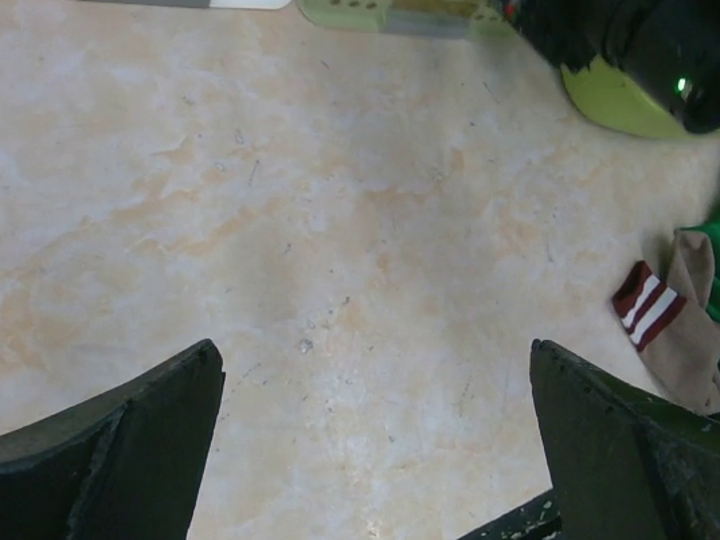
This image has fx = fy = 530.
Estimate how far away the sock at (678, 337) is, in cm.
49.0
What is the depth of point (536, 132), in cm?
46.8
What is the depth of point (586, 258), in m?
0.473
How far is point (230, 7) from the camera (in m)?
0.359
